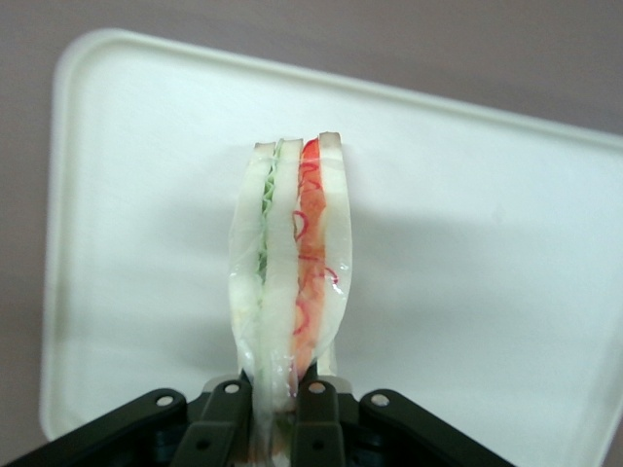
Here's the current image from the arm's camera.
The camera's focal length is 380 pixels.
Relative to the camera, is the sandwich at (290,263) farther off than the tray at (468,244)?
Nope
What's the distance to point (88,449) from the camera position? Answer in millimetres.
90 millimetres
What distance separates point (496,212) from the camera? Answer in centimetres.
23.5 centimetres
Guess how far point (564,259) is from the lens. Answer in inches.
9.6 inches
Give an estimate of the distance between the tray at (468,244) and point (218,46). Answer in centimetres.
19.1 centimetres
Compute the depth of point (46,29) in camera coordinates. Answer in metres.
0.205 metres
